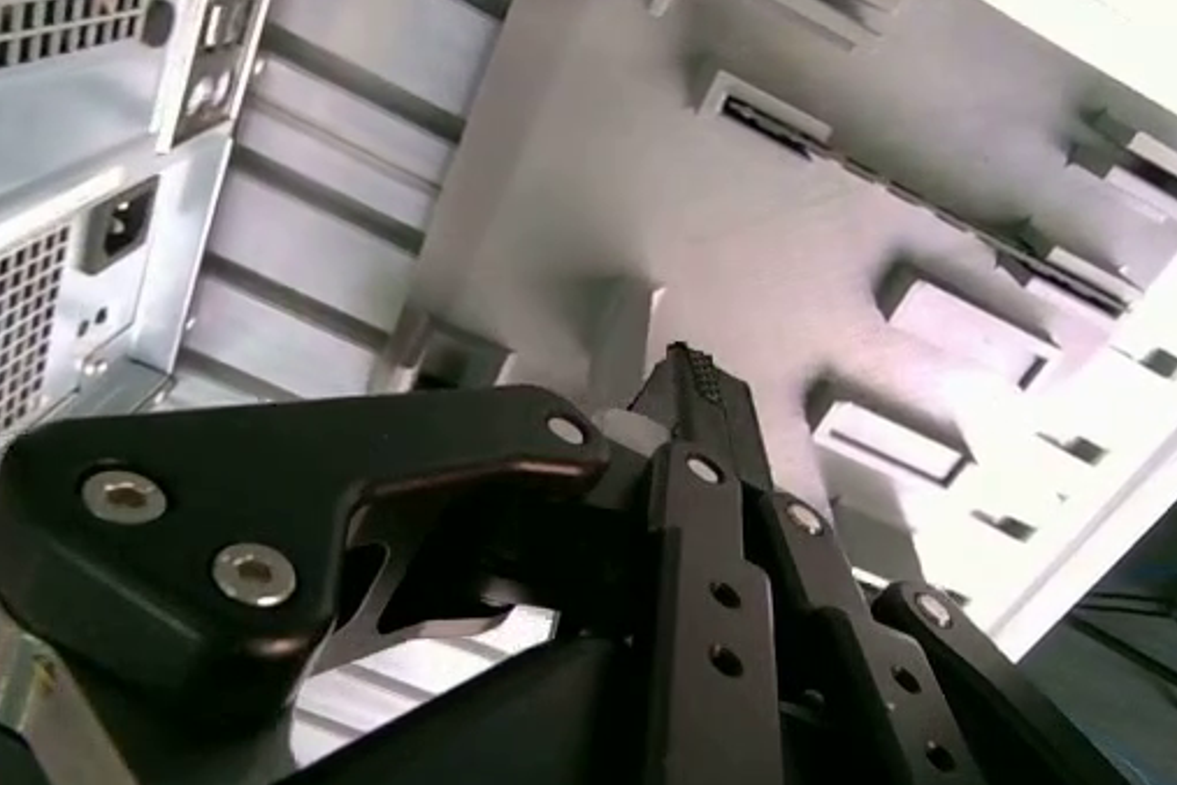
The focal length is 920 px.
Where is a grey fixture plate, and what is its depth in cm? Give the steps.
Position in the image: (590, 191)
Edge pixels: (489, 70), (1105, 324)
Size in the image = √((1105 − 489)² + (324 − 70)²) = 666 px
Real size ≈ 20.0 cm
Distance = focal length × real size / size in the image = 920 × 20.0 / 666 = 27.6 cm
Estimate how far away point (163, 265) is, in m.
0.30
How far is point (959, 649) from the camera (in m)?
0.12
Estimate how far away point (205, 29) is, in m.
0.23
